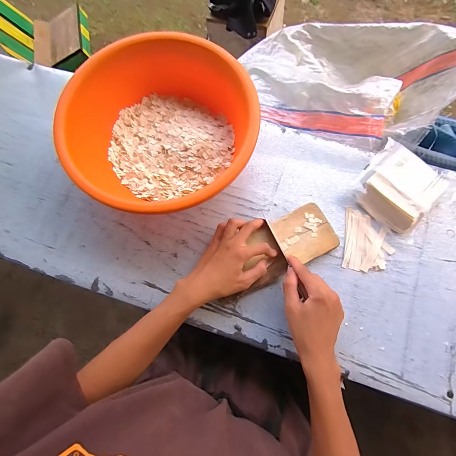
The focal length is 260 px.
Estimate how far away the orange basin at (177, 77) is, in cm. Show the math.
Edge pixels: (53, 122), (260, 122)
True size ≈ 36.0 cm
Size in the image = 260 − 53 = 207 px
Depth = focal length × true size ÷ size in the image = 260 × 36.0 ÷ 207 = 45.2 cm
